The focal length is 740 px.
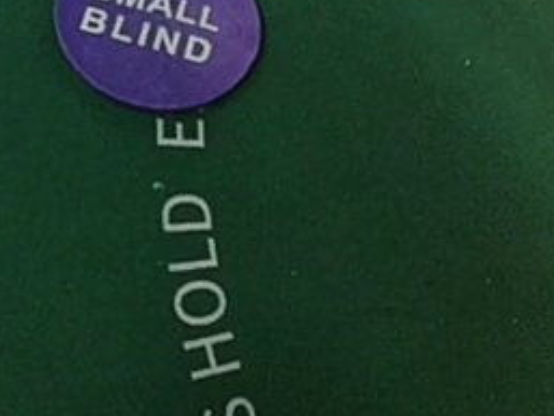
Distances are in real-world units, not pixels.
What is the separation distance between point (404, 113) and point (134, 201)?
0.225 feet

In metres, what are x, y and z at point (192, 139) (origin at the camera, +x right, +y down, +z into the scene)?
(-0.018, -0.015, 0.156)

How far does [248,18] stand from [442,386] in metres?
0.094

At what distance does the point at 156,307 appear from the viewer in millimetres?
143

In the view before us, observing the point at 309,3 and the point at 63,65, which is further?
the point at 309,3

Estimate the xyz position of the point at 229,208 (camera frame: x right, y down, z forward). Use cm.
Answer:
(-1.0, 0.0, 15.4)

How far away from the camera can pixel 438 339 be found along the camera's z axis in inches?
6.24

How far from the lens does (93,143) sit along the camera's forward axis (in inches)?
5.89

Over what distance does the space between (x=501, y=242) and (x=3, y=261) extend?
0.112m

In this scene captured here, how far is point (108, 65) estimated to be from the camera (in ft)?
0.501

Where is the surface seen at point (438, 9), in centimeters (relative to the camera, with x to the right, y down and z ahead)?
(4.4, -5.2, 18.8)

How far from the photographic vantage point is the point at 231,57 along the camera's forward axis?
162mm

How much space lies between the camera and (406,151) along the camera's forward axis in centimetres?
17.1

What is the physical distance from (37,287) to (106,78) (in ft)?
0.154

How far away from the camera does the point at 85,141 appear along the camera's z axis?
14.9cm

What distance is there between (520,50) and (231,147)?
90 millimetres

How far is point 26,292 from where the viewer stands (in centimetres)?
13.6

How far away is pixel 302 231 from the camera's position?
0.516 ft

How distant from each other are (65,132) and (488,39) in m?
0.114

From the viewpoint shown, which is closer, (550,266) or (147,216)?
(147,216)
